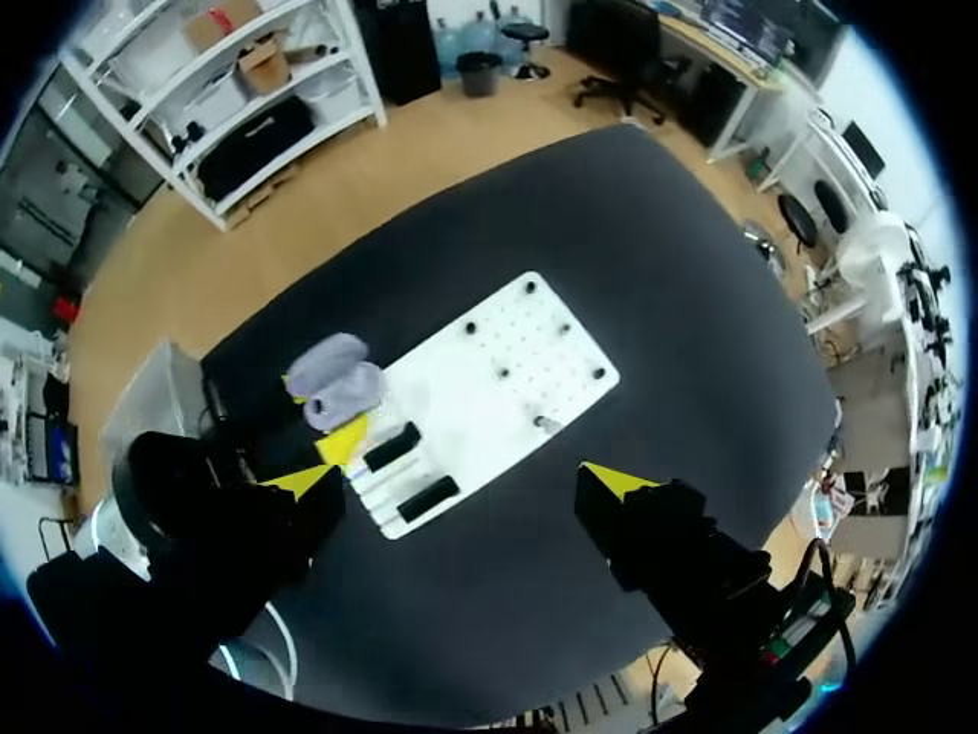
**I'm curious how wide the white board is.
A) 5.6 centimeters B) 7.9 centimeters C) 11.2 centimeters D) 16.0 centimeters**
D

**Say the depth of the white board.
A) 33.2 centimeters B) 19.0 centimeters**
A

